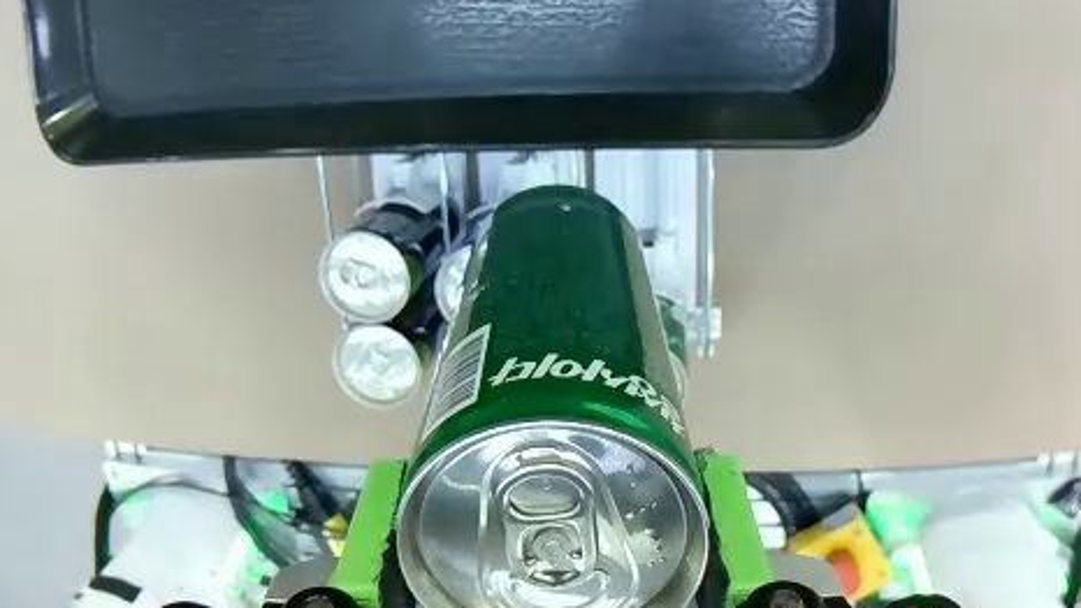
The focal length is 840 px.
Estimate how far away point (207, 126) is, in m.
0.355
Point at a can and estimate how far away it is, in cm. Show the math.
Position in the image: (374, 268)
Edge pixels: (356, 228), (415, 287)
Apparent span = √((415 - 356)² + (287 - 228)²) = 83 px
True span ≈ 4.5 cm
Depth = focal length · true span / apparent span = 840 · 4.5 / 83 = 45.5 cm
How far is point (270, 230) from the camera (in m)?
0.576
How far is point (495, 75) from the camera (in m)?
0.342
